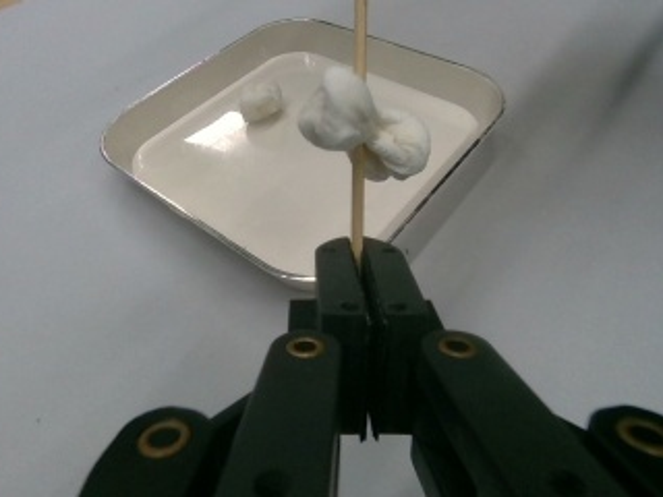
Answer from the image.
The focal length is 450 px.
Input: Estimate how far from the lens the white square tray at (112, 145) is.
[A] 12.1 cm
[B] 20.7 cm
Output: B
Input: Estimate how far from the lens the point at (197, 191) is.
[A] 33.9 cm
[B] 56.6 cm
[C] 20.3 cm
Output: C
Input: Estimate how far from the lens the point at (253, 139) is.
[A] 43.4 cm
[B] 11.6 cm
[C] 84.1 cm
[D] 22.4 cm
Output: D
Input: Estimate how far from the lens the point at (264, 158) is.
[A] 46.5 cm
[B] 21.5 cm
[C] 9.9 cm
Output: B
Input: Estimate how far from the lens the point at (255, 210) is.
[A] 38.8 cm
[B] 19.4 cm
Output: B
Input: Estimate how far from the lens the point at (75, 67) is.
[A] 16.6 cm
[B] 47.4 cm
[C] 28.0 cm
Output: C
